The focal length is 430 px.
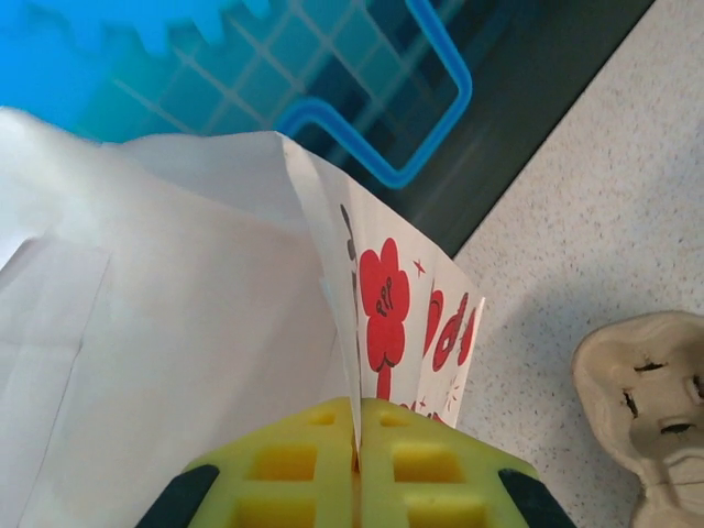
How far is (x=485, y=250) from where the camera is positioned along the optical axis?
20.13 inches

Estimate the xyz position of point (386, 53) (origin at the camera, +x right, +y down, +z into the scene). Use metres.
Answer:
(0.029, -0.173, 0.350)

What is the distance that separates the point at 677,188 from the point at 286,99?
38.2 cm

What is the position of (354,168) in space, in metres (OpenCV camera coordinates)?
(0.003, -0.086, 0.389)

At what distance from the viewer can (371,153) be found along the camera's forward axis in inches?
15.40

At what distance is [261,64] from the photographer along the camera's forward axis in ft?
0.992

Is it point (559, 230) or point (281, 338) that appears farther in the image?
point (559, 230)

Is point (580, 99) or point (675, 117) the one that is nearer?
point (675, 117)

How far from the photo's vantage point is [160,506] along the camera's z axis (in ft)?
0.176

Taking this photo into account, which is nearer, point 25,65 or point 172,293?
point 172,293

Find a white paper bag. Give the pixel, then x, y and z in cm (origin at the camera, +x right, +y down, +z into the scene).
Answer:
[165,330], at (-9.3, 3.4, 21.3)

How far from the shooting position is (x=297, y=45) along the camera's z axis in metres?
0.309

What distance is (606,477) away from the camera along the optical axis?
0.363 meters

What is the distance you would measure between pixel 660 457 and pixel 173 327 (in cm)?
31.7

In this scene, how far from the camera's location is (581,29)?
1.508ft

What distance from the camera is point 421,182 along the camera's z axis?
0.444 meters

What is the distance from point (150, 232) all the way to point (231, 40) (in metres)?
0.160

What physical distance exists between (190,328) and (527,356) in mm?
350
